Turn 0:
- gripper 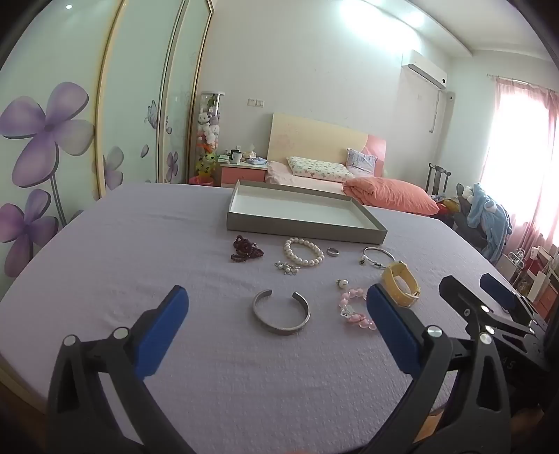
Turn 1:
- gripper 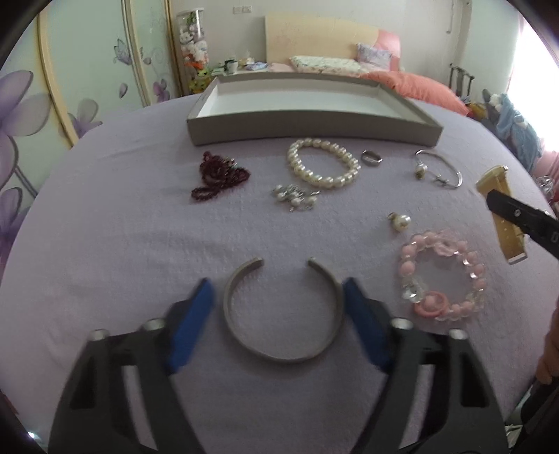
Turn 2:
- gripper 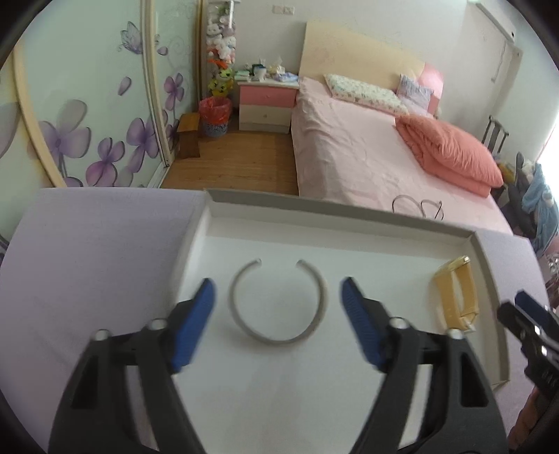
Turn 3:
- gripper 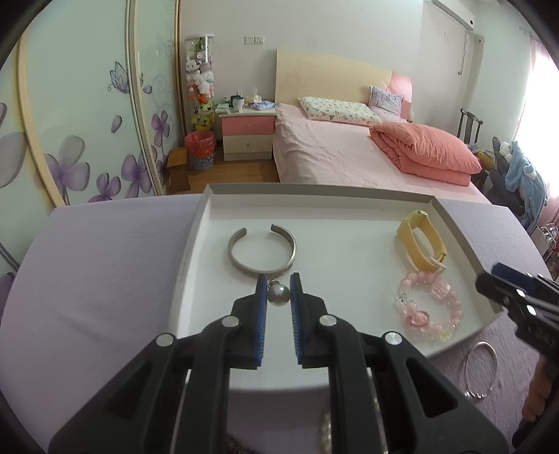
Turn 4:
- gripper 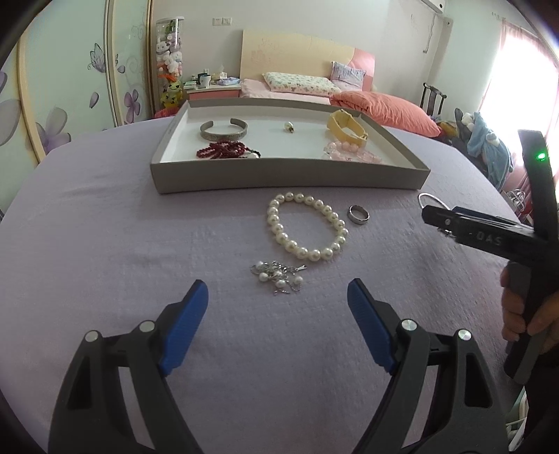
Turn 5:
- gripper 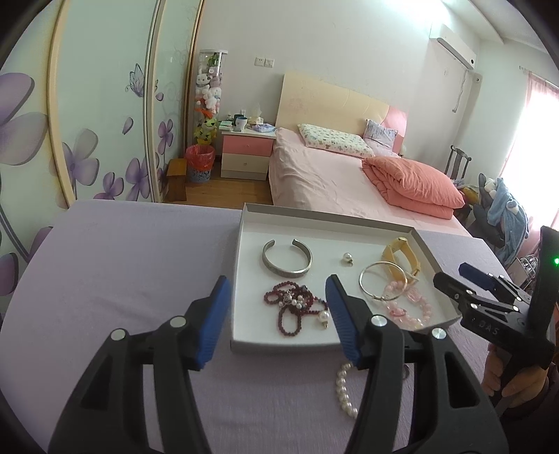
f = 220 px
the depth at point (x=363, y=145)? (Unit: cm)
Depth: 177cm.
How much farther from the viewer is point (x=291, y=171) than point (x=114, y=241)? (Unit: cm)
by 105cm
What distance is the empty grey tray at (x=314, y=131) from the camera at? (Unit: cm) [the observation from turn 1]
I'd estimate 22cm.
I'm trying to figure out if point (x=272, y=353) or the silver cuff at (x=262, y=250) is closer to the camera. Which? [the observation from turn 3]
Point (x=272, y=353) is closest.
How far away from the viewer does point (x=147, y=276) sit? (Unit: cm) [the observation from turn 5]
Roughly 22cm from the viewpoint.
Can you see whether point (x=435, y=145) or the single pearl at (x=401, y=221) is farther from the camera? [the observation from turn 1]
Point (x=435, y=145), it's more distant.
